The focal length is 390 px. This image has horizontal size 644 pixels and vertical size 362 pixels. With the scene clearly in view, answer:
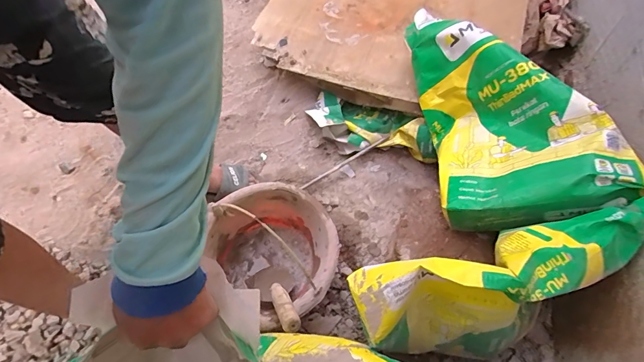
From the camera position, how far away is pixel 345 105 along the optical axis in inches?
48.36

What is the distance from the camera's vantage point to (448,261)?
620 mm

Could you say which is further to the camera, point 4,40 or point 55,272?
point 55,272

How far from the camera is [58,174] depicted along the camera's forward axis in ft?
3.228

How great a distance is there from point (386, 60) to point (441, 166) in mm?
420

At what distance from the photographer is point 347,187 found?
1111mm

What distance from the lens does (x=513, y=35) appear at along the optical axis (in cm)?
135.3

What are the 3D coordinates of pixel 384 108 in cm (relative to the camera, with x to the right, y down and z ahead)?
(18.4, -21.9, 117.3)

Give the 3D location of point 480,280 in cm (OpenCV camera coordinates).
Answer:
(22.7, 14.3, 57.6)

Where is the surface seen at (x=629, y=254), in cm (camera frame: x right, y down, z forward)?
(51.6, 12.2, 68.0)

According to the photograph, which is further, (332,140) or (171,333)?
(332,140)

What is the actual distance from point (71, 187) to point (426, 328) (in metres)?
0.900

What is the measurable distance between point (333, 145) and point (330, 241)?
419 millimetres

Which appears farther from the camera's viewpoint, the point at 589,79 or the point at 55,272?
the point at 589,79

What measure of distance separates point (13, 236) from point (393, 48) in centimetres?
101.7

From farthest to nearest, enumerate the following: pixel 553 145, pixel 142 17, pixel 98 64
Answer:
pixel 553 145 > pixel 98 64 > pixel 142 17

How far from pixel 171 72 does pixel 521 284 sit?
540 millimetres

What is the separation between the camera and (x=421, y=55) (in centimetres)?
104.9

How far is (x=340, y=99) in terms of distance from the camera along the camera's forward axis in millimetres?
1190

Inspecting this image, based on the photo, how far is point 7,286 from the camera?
59.4 centimetres

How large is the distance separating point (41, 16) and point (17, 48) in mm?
48

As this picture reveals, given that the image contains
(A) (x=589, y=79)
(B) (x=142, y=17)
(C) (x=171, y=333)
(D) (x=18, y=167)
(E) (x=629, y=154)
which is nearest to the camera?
(B) (x=142, y=17)

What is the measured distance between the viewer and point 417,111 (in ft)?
3.601
